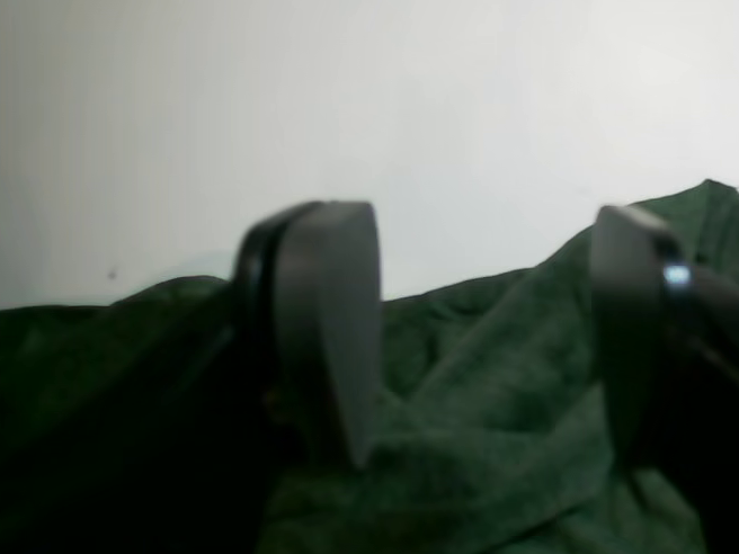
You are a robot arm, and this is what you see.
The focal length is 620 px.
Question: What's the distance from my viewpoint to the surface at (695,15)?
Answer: 23cm

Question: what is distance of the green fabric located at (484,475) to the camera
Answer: 19cm

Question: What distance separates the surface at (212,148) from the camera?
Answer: 32cm

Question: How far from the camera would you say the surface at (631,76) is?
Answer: 24cm

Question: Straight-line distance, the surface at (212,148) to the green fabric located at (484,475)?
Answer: 21cm

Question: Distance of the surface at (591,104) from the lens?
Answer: 24cm

